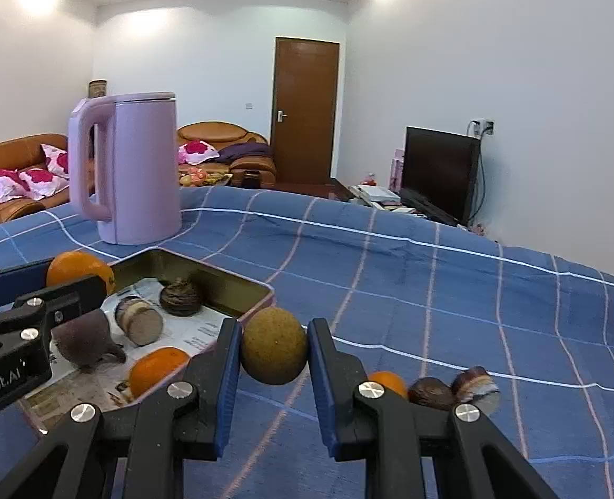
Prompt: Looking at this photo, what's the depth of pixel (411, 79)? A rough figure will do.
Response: Looking through the camera, pixel (411, 79) is about 2.2 m away.

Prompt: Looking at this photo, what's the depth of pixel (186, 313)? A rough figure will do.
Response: Looking through the camera, pixel (186, 313) is about 0.3 m away.

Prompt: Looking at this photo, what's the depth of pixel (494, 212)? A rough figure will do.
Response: Looking through the camera, pixel (494, 212) is about 1.4 m away.

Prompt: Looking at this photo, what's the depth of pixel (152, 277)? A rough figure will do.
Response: Looking through the camera, pixel (152, 277) is about 0.3 m away.

